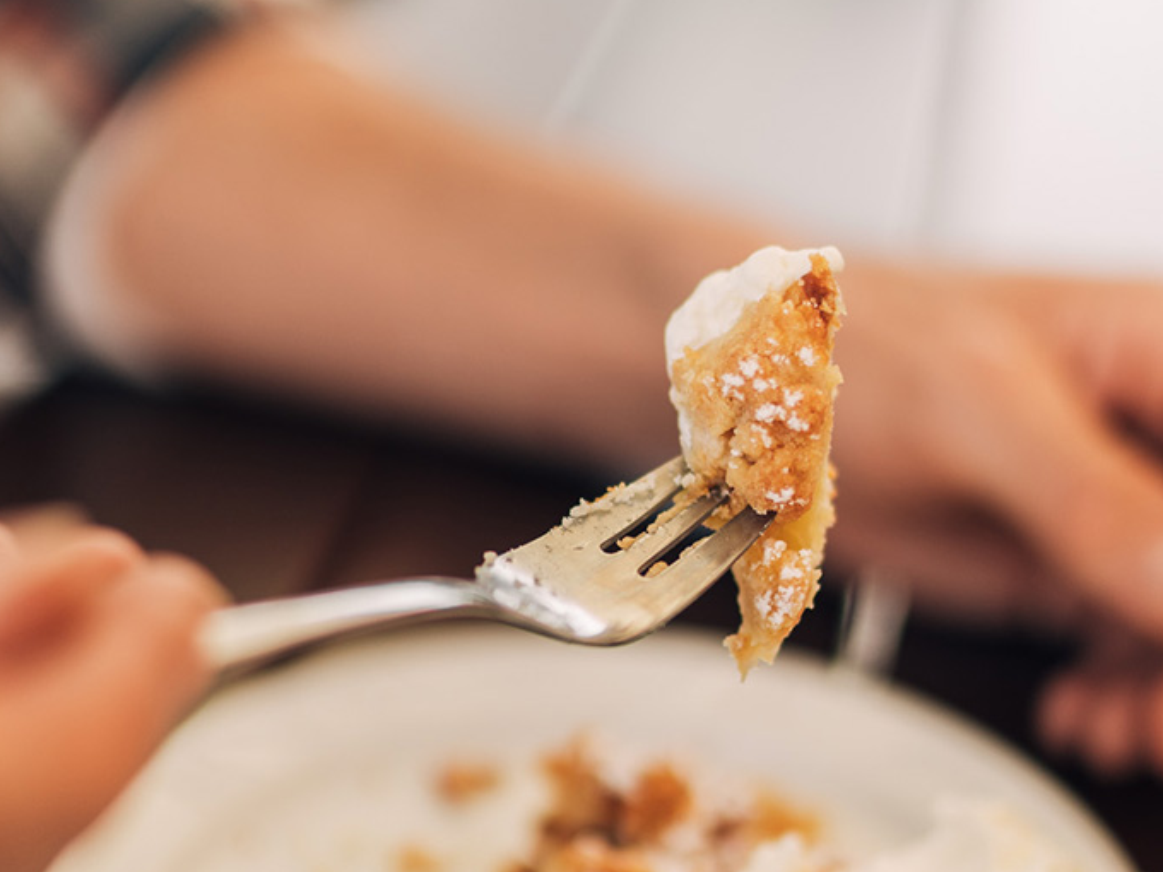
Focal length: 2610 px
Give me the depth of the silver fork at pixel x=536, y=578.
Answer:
Approx. 40.6 centimetres.
